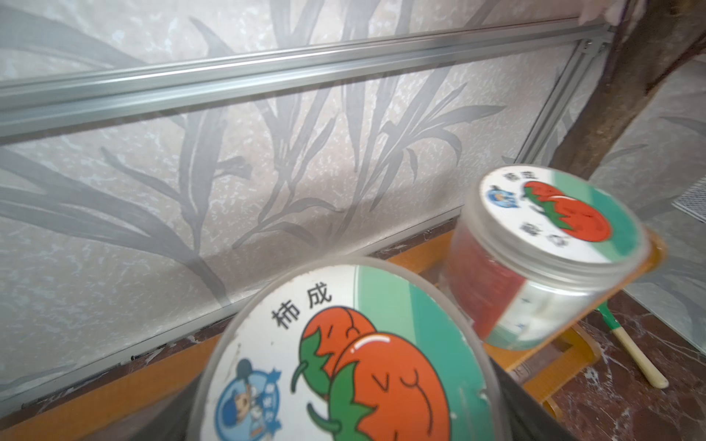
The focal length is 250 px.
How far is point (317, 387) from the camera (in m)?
0.067
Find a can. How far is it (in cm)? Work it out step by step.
Pixel: (349, 354)
Edges: (215, 349), (482, 349)
Size in pixels = 482 - 215 = 267 px
True size ≈ 8.0 cm
Depth = focal length * true size / size in pixels = 250 * 8.0 / 267 = 7.5 cm
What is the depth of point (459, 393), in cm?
6.7
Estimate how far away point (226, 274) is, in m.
0.458
